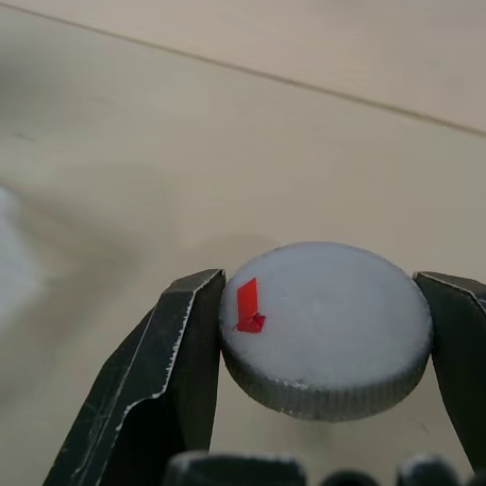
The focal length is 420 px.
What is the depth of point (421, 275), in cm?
9.8
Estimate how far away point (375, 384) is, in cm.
7.5
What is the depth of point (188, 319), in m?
0.071
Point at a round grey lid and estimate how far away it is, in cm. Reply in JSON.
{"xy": [325, 327], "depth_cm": 8.3}
